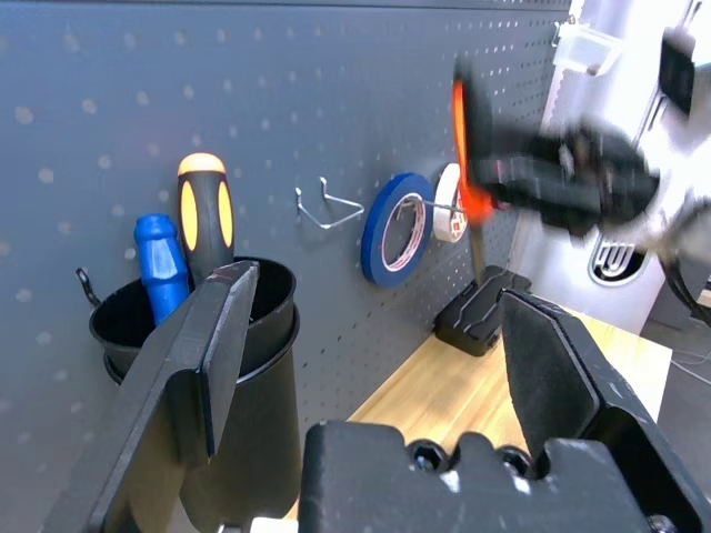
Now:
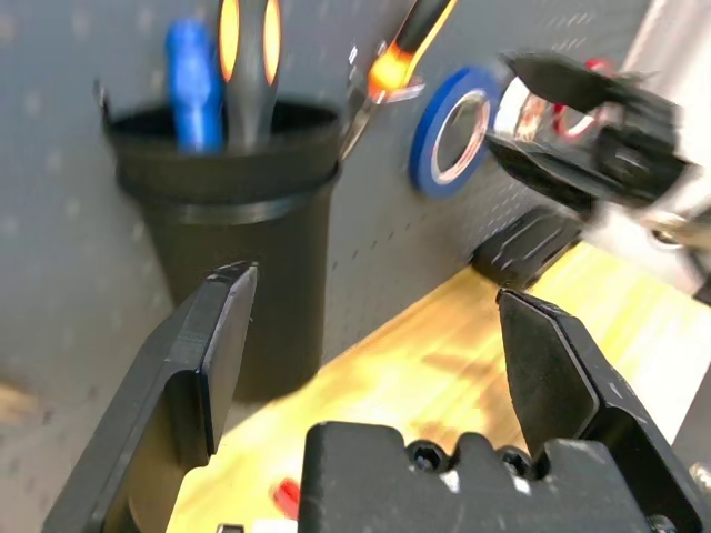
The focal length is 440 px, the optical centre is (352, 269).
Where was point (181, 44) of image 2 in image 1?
[152, 235]
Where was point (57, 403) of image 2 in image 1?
out of view
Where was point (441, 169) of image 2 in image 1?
[390, 261]
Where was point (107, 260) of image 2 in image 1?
[93, 408]
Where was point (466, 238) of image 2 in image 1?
[425, 310]
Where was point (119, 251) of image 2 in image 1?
[104, 397]
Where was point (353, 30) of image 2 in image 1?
[295, 168]
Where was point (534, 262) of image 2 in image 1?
[492, 323]
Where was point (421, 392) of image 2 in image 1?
hidden
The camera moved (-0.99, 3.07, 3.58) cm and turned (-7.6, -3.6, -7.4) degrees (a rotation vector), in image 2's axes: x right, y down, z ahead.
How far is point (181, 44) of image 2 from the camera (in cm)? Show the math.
In image 1: (152, 235)
Lens distortion: small
With the camera's turn undone = (152, 235) rotated by (7.6, 3.6, 7.4) degrees = (190, 153)
Shift in y = 153 − 44 = 109 px
Pixels from centre = 153 − 269 = -116 px
Depth = (focal length × move down − pixels from centre × move ahead) ÷ shift = (440 × 3.07 − (-116) × 3.58) ÷ 109 = (1350.8 − (-415.28)) ÷ 109 = 1766.08 ÷ 109 = 16.2 cm
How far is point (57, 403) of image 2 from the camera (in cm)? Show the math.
In image 1: out of view, so can't triangulate
Depth by eye ≈ 23.9 cm
